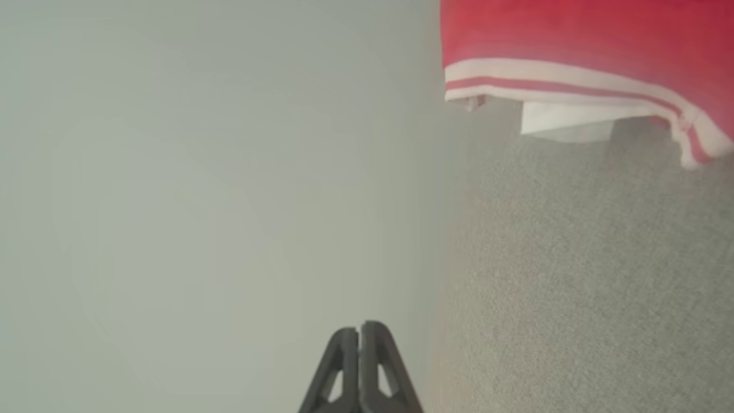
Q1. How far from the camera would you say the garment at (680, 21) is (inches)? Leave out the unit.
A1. 5.3

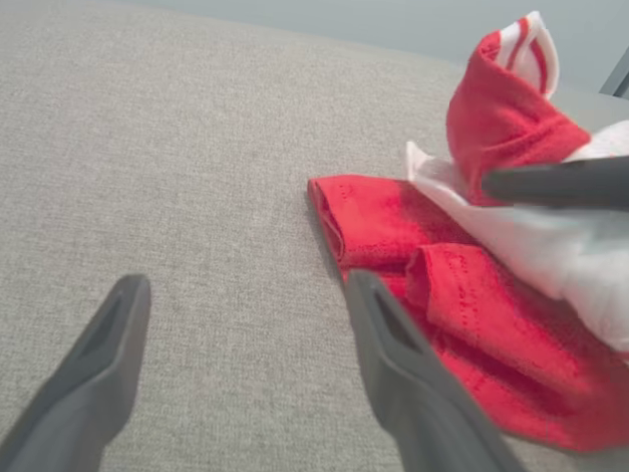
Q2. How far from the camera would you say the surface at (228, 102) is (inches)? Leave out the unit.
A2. 11.7

